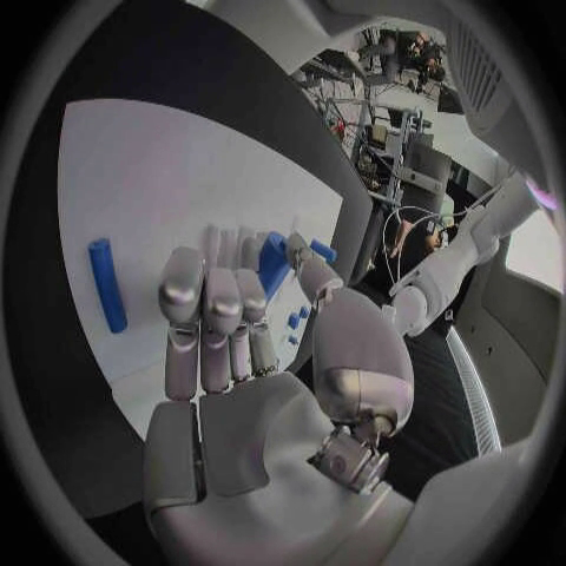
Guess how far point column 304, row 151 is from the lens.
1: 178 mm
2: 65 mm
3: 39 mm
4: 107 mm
1
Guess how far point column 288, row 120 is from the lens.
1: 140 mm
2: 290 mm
1
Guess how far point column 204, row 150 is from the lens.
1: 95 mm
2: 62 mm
1
